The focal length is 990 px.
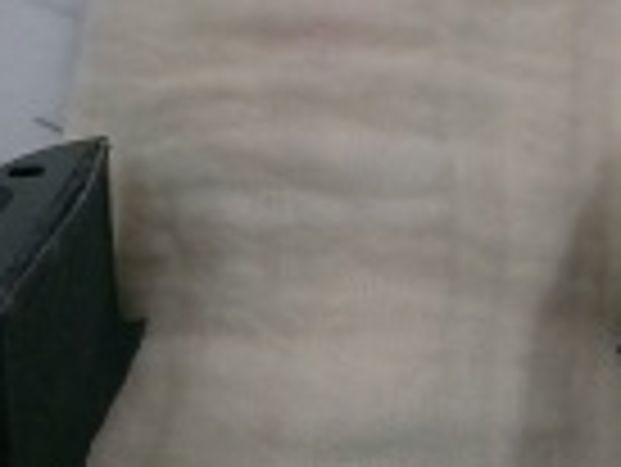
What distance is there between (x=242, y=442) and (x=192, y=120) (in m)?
0.030

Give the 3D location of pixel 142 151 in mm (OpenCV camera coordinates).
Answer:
(-16, -8, 93)

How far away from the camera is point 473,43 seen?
0.097m

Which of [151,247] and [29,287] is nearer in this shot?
[29,287]

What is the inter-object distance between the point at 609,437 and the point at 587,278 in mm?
15

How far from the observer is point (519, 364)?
92 millimetres

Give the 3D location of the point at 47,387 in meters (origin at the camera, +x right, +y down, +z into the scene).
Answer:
(-0.019, 0.011, 0.071)

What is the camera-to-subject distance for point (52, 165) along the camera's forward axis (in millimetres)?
85

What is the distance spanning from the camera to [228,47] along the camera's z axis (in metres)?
0.093

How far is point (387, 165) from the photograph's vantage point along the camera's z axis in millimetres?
92

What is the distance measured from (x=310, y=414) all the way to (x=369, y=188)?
0.069 ft

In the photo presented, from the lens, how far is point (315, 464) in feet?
0.285

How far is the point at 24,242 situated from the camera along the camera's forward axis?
0.073 metres

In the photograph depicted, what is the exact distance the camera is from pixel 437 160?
3.66 inches

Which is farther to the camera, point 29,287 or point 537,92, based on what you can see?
point 537,92

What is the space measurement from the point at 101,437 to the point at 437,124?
1.66 inches

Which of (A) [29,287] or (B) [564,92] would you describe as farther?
(B) [564,92]

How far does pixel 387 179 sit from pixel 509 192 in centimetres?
1.2

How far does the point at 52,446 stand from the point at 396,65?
47 mm

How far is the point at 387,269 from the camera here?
0.091m

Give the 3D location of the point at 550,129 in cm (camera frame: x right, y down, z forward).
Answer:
(2.4, -1.0, 9.8)
